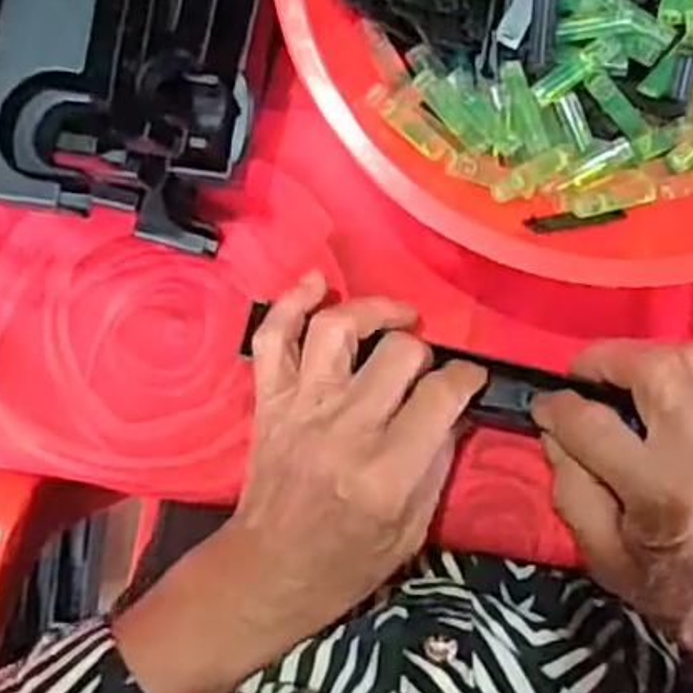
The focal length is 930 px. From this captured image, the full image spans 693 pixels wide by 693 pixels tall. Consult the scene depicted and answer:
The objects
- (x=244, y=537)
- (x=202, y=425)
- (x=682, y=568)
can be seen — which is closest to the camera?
(x=682, y=568)

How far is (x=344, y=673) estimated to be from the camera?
1.151ft

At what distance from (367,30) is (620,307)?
0.511 ft

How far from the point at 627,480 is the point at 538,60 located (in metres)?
0.173

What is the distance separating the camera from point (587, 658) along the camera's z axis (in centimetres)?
37.2

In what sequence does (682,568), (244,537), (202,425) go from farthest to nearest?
(202,425) → (244,537) → (682,568)

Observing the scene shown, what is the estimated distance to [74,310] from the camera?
15.99 inches

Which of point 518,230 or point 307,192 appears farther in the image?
point 307,192

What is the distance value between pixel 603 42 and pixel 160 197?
191 mm

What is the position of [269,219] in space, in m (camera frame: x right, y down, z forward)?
(-0.033, -0.055, 0.401)

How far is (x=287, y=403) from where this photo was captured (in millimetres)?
351

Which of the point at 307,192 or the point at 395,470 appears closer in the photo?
the point at 395,470

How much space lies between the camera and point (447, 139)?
363 mm

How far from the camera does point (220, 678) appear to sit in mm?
356

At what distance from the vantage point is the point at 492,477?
0.394m

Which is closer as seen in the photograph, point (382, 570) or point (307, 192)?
point (382, 570)

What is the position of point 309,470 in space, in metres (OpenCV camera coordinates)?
(-0.012, 0.043, 0.337)

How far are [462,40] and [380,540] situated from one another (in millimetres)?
198

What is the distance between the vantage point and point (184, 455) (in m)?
0.404

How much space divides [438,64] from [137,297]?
16.0 cm

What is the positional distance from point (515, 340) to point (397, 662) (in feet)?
0.437

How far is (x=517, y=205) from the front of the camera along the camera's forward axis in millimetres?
363

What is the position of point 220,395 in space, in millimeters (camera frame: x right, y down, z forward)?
(-51, 19, 400)
